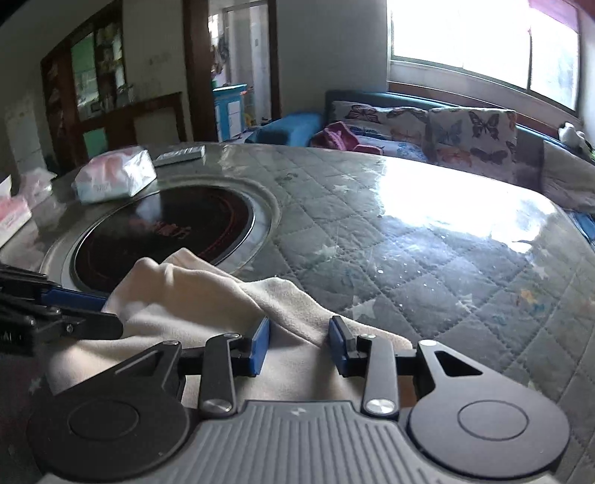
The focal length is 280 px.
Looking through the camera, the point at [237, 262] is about 24.4 centimeters away.
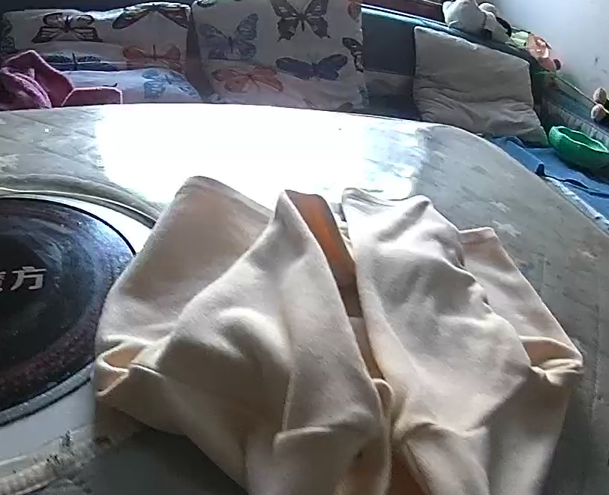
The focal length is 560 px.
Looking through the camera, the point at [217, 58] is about 179.4 centimeters away.
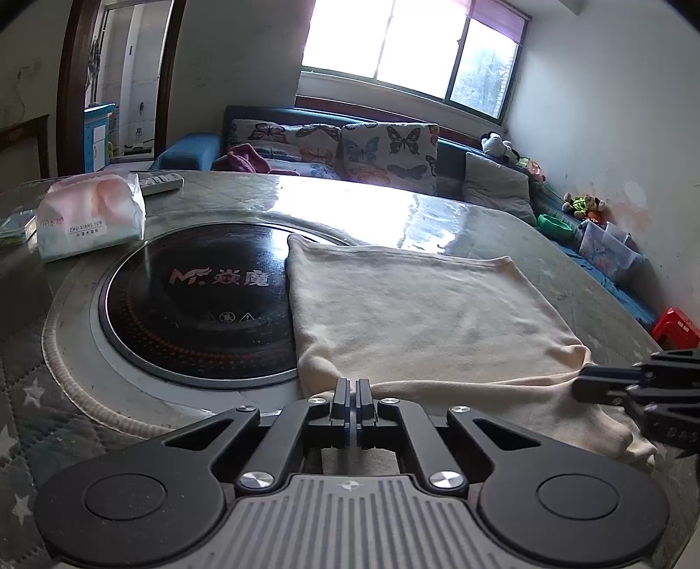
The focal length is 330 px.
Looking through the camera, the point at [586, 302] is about 39.8 centimeters away.
